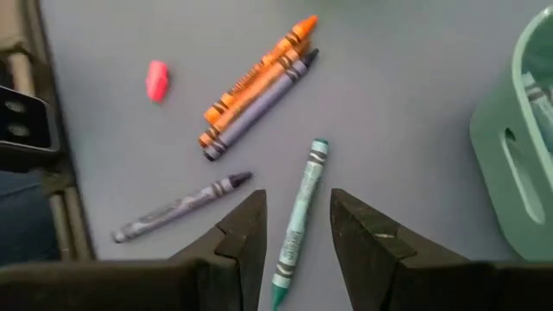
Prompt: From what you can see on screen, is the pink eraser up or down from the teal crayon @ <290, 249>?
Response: up

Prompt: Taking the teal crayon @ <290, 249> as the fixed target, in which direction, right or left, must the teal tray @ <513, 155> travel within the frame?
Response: left

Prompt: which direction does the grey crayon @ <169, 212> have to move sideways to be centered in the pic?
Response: right

